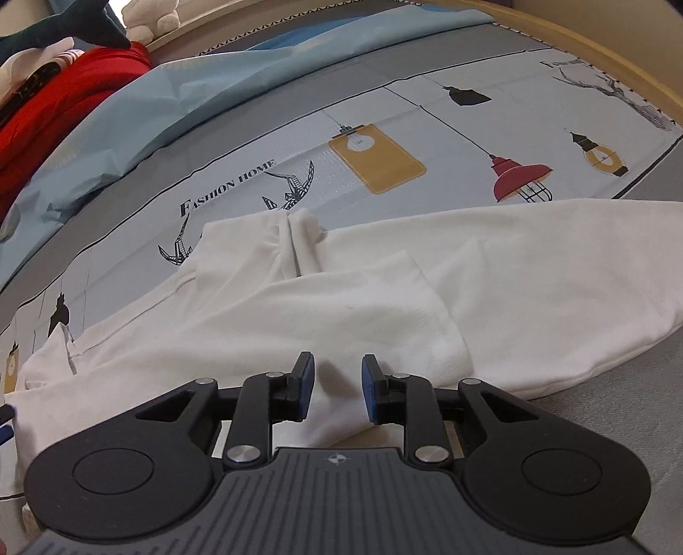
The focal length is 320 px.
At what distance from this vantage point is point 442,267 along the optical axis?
0.748 ft

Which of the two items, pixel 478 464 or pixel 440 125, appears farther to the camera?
pixel 440 125

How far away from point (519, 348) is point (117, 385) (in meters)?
0.323

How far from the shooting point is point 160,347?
0.209 meters

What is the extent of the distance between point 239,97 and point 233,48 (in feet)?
1.695

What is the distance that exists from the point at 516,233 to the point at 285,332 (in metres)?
0.192

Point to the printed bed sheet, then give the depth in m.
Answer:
[298,141], 0.358 m

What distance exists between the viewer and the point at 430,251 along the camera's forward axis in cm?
23.7

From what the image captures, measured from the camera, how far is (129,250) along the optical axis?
1.101 ft

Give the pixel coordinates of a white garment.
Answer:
(384, 299)

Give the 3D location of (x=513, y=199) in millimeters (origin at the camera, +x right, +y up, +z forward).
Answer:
(155, 78, 246)

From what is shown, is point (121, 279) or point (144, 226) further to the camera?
point (144, 226)

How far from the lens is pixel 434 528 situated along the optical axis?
0.038m

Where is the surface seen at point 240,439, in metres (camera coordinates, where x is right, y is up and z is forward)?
(-0.021, -0.033, 0.062)

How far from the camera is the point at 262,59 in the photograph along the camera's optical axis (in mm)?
494

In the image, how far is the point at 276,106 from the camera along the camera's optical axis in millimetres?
428

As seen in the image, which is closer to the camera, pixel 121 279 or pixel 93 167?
pixel 121 279

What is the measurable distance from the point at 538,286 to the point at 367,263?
5.15 inches

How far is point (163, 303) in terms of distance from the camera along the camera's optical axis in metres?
0.275
